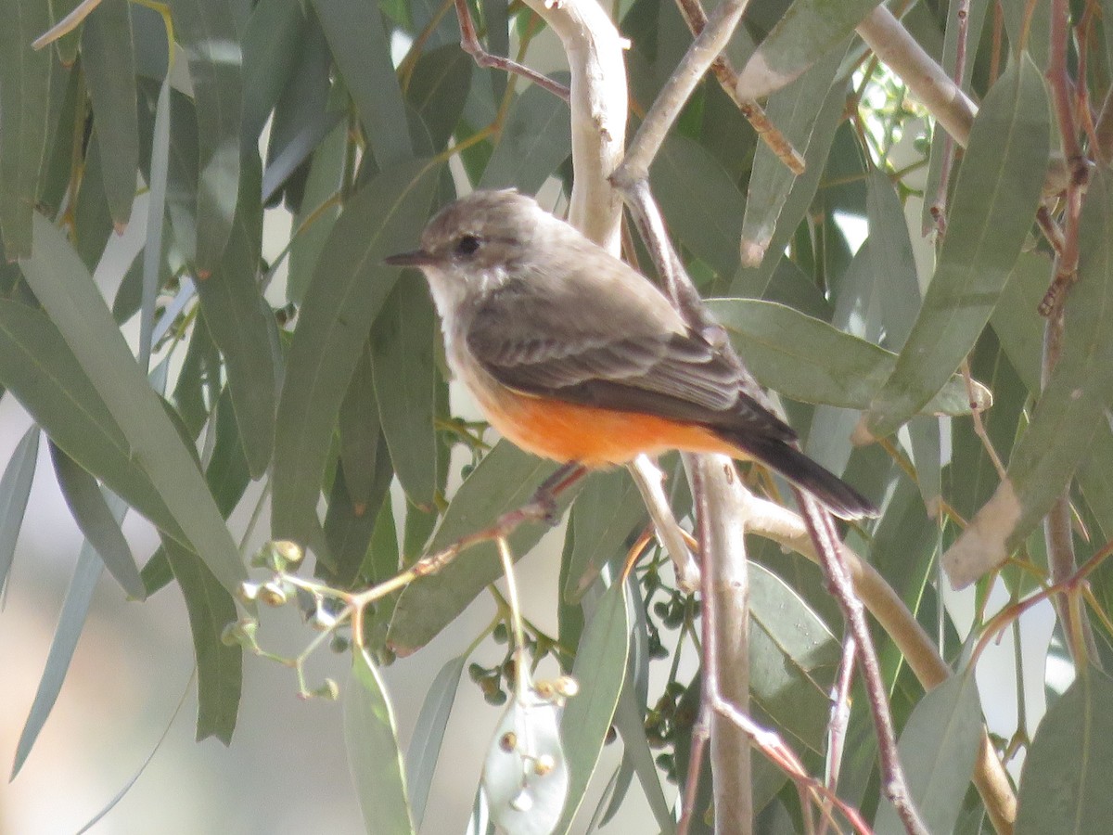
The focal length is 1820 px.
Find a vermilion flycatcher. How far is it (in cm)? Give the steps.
Position in the image: (590, 351)
Endpoints: (423, 244), (857, 518)
Size in pixels = √((857 - 423)² + (518 - 244)²) = 513 px
Real size ≈ 13.2 cm
Depth = focal length × real size / size in pixels = 1820 × 13.2 / 513 = 46.8 cm
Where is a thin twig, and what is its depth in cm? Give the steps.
Position in the image: (979, 422)
Endpoints: (963, 358), (1002, 480)
Size in pixels = √((1002 - 963)² + (480 - 358)²) = 128 px
Real size ≈ 2.8 cm
Depth = focal length × real size / size in pixels = 1820 × 2.8 / 128 = 39.8 cm
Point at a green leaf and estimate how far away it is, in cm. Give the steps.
Position in the image: (338, 334)
Endpoints: (274, 534), (404, 163)
Size in pixels = √((404 - 274)² + (534 - 163)²) = 393 px
Real size ≈ 10.2 cm
Depth = focal length × real size / size in pixels = 1820 × 10.2 / 393 = 47.2 cm
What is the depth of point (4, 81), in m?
0.436
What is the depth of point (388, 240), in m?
0.488
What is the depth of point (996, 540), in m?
0.364
